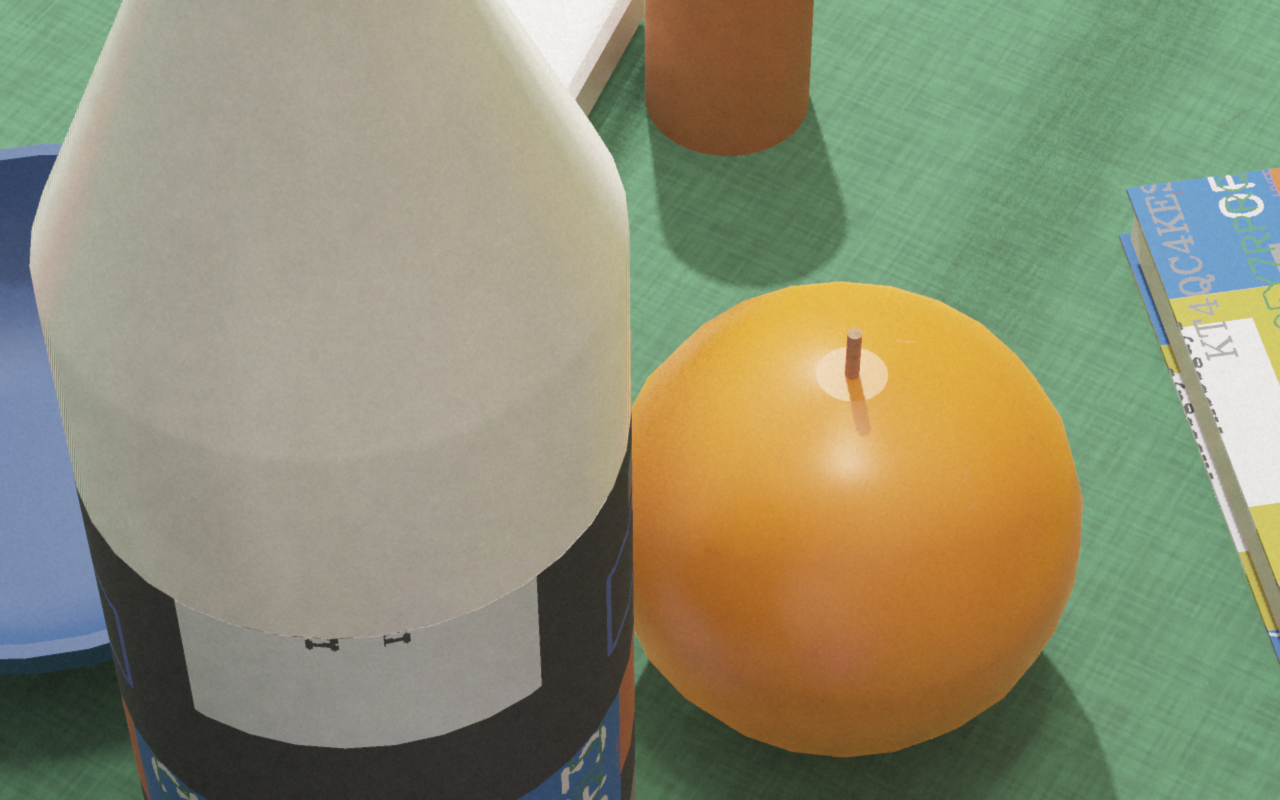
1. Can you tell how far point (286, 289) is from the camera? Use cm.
37.5 cm
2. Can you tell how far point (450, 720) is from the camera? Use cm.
43.1 cm
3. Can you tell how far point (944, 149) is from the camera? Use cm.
68.0 cm
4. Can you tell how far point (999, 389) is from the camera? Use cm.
54.4 cm
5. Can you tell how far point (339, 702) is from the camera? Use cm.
42.3 cm
